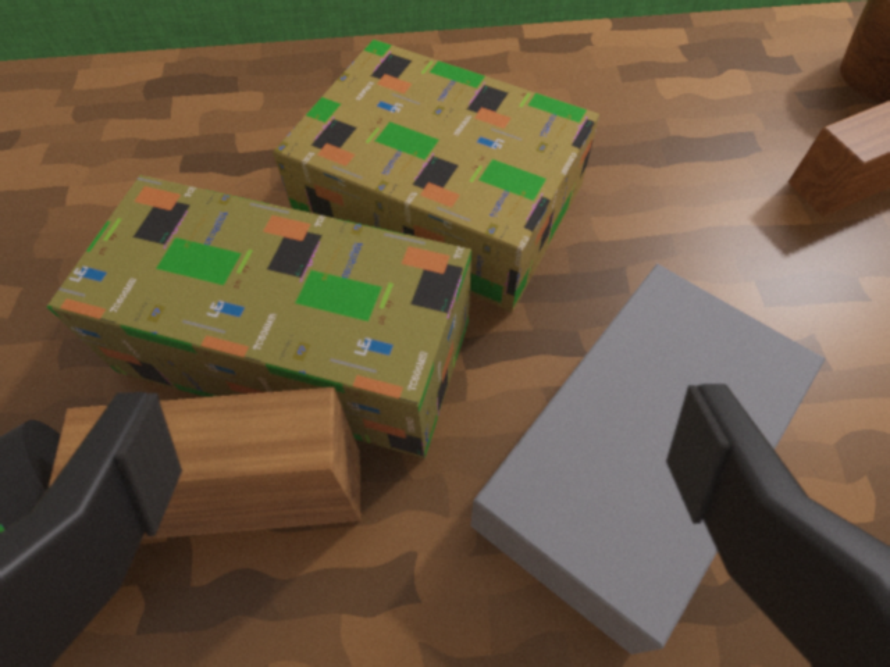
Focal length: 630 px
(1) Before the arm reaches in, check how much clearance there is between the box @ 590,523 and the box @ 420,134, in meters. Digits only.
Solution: 0.044
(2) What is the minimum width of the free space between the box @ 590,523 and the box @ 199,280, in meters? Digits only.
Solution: 0.031
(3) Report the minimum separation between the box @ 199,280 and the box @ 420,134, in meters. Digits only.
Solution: 0.014
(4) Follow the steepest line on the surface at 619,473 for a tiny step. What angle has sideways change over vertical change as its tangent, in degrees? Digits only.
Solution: 90
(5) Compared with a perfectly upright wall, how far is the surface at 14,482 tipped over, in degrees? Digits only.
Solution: 83
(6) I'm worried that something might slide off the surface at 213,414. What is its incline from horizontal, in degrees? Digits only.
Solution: 0
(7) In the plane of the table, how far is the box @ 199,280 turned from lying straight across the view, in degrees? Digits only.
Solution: 16
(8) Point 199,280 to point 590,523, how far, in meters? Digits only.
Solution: 0.166
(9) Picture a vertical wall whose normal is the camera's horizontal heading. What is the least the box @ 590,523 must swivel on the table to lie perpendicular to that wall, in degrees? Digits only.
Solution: 40
